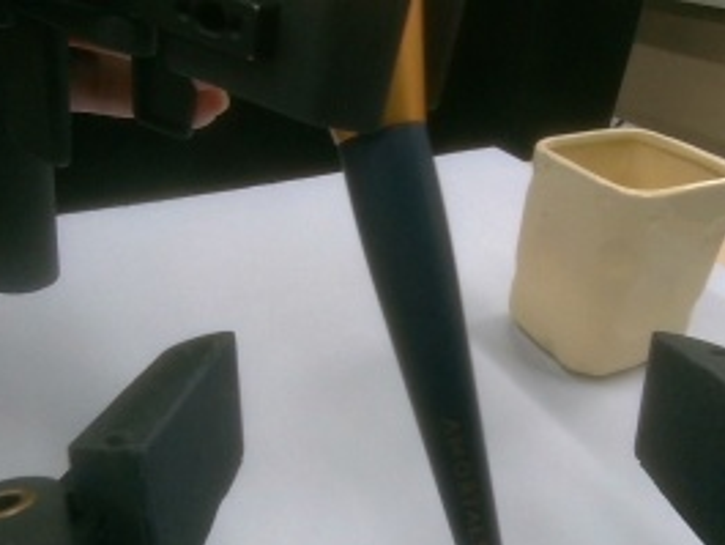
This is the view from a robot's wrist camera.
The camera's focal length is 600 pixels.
Toward the dark tapered handle, does the cup need to move up or down in the image?
down
The cup is the destination. Which way should the dark tapered handle be pushed: left or right?
right
Okay, so there's the cup. Is the dark tapered handle farther from the camera than that, or closer?
closer
Is the cup more than 20 centimeters wide from edge to edge?
nope
